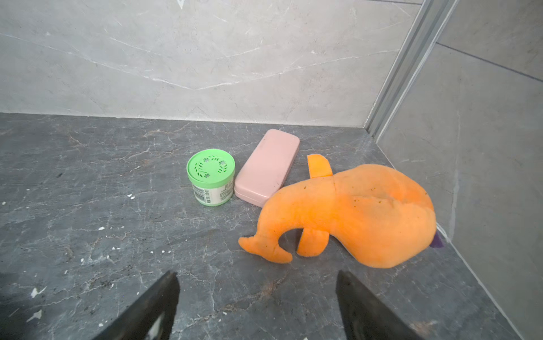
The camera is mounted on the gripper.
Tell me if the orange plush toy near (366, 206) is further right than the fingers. yes
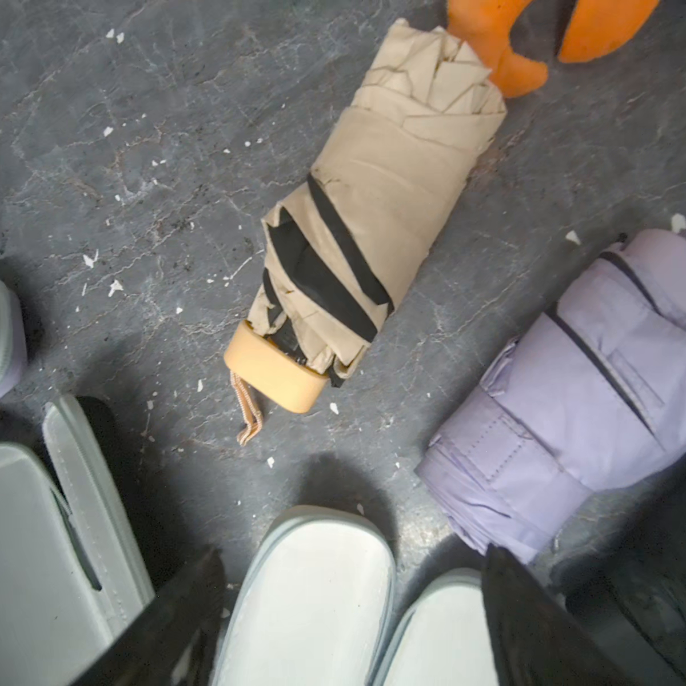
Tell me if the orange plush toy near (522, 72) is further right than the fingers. yes
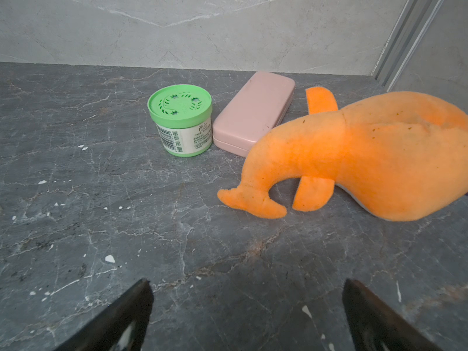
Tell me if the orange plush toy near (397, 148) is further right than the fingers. yes
